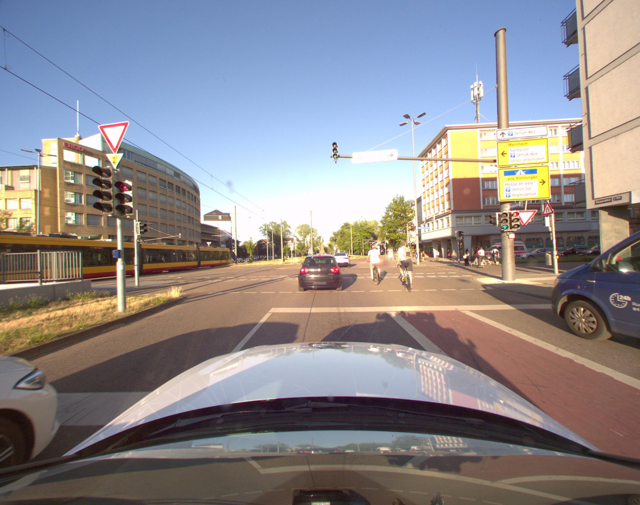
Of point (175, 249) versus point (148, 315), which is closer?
point (148, 315)

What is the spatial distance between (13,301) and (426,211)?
185ft

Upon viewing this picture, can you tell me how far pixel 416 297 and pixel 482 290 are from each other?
300 centimetres

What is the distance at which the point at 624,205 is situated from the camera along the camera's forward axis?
1049 centimetres

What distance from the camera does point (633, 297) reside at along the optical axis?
346 centimetres

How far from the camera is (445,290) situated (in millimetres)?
9088

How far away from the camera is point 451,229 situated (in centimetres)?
4091

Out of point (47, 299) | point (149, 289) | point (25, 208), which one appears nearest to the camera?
point (47, 299)

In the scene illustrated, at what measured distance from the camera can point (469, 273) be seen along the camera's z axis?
1467 cm

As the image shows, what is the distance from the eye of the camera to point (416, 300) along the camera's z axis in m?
7.38

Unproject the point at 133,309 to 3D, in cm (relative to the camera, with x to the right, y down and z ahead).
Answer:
(-482, 146, 603)

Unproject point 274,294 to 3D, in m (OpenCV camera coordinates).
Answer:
(-1.87, 1.59, 8.90)

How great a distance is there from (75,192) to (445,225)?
64922mm

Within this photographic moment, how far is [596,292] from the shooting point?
12.8 feet

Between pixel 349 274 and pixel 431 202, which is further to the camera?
pixel 431 202

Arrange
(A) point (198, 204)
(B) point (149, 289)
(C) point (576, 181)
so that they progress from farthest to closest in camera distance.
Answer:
(A) point (198, 204) → (C) point (576, 181) → (B) point (149, 289)

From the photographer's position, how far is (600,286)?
12.6 ft

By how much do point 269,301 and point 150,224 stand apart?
195ft

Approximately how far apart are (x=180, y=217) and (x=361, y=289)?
67.9 metres

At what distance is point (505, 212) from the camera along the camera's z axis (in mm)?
40309

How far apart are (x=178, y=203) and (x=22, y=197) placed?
25.6 metres

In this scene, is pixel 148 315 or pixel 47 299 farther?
pixel 47 299

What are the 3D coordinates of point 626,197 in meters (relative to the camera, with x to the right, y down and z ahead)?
(12.44, -2.20, 9.87)
